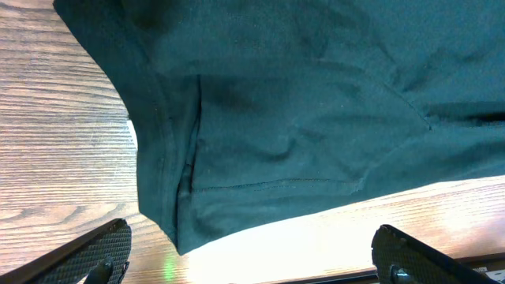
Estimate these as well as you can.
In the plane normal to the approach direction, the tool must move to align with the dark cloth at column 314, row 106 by 4cm right and 2cm up.
